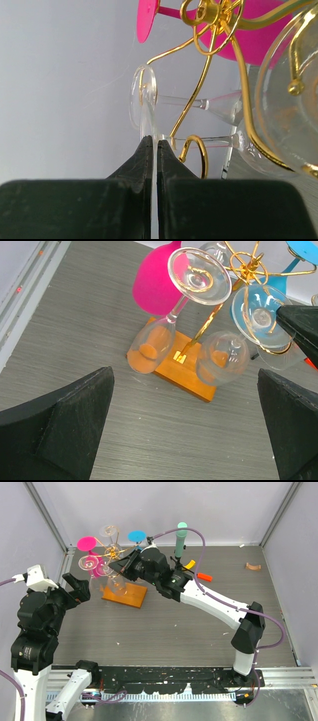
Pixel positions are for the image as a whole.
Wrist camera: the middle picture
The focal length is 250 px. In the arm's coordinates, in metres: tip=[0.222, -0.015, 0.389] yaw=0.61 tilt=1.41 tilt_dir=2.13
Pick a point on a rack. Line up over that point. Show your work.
Rack: at (244, 265)
Where the gripper would land: (120, 450)
Gap right in the picture ≈ 0.099 m
Gap up in the picture ≈ 0.189 m
Picture right, in the arm's axes = (cos(yaw), sin(yaw)) = (cos(0.61), sin(0.61)) = (0.820, 0.573)
Picture up, in the arm's axes = (-sin(yaw), cos(yaw)) = (-0.573, 0.820)
Move = gap right * picture right + gap up * picture up = 0.099 * (0.820, 0.573) + 0.189 * (-0.573, 0.820) = (-0.027, 0.212) m
Goal = tip + move = (0.222, -0.015) + (-0.027, 0.212) = (0.195, 0.197) m
Length of the move = sqrt((-0.027)^2 + 0.212^2) = 0.214 m
Lined up to begin with (within 0.02 m)? 0.214 >= 0.02, so no
